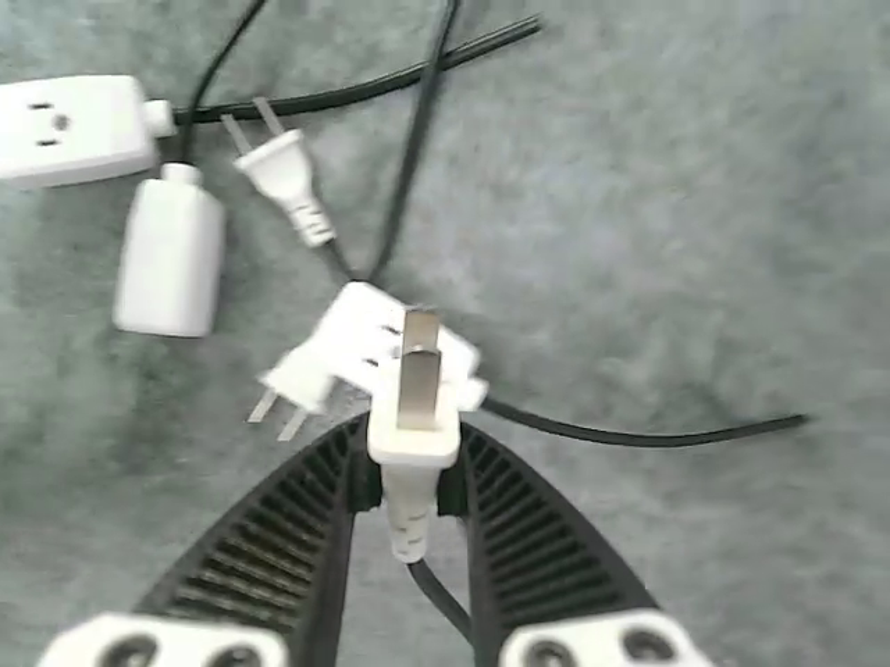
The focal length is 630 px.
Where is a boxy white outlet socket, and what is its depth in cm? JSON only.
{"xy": [71, 129], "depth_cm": 20.3}
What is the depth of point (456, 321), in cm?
22.8
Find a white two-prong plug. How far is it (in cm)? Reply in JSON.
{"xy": [406, 414], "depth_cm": 12.0}
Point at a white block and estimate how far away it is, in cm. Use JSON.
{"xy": [366, 345], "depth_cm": 19.8}
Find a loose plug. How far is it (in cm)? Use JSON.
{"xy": [289, 188], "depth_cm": 21.6}
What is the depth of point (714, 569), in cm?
23.4
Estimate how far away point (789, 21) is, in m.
0.229
